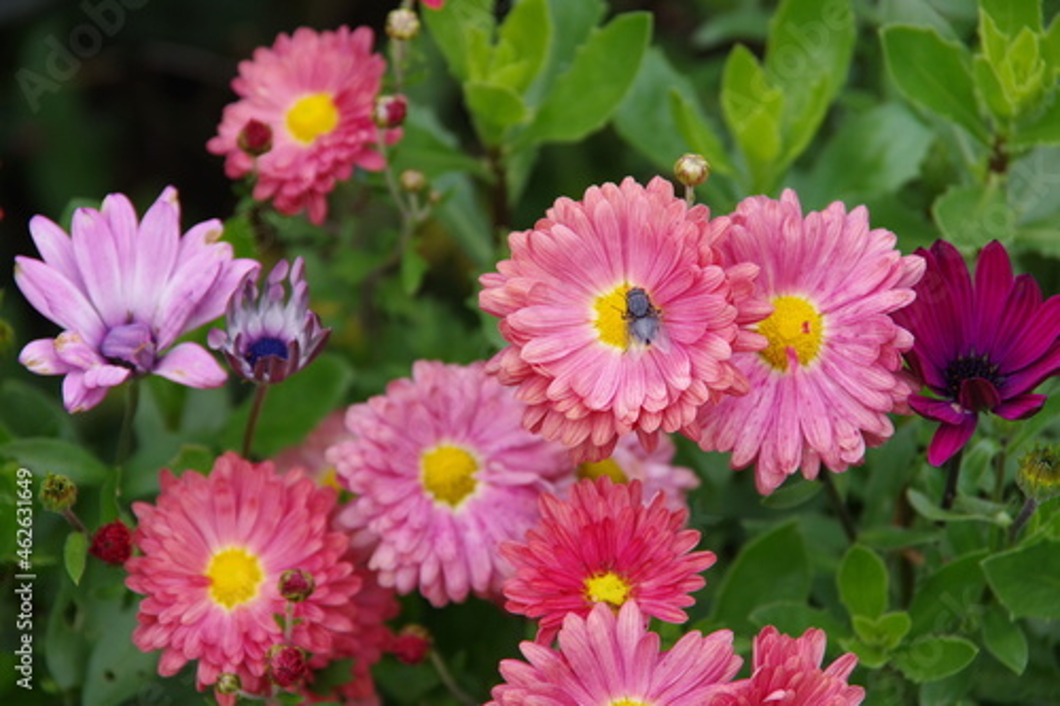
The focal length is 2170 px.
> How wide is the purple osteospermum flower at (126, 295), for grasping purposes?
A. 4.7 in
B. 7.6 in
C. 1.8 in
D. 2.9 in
C
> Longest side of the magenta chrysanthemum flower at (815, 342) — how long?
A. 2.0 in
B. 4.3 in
A
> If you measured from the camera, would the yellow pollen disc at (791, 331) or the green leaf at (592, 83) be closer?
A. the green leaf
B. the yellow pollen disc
B
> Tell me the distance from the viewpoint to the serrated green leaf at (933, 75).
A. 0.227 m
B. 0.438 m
B
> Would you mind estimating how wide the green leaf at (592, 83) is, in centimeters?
1.3 cm
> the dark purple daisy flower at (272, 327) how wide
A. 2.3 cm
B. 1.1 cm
A
